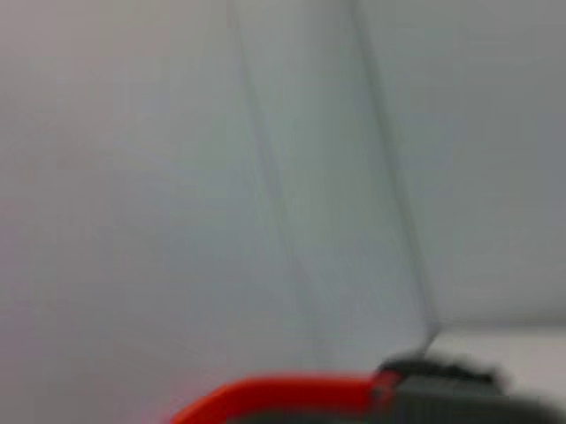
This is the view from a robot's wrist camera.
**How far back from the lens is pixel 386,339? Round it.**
The camera is separated from pixel 386,339 by 79 cm.

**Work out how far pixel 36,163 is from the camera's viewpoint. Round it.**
The range from the camera to pixel 36,163 is 35 cm.

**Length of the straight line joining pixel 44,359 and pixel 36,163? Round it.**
The estimated distance from pixel 36,163 to pixel 44,359 is 12 cm.

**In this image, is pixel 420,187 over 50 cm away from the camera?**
Yep.

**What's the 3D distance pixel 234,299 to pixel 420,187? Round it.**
Straight-line distance, pixel 234,299 to pixel 420,187: 48 cm.

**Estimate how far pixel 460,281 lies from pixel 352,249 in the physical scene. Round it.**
Measured in 3D, the distance from pixel 352,249 to pixel 460,281 is 25 cm.

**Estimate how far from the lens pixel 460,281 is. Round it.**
The photo places pixel 460,281 at a depth of 88 cm.

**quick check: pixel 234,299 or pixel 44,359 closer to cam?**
Depth-wise, of pixel 234,299 and pixel 44,359, the nearer is pixel 44,359.

